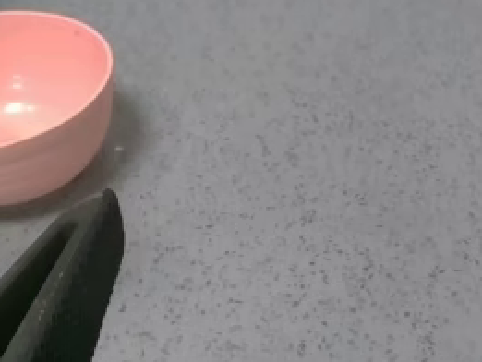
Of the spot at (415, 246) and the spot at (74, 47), the spot at (74, 47) is higher.
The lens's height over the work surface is 261 mm.
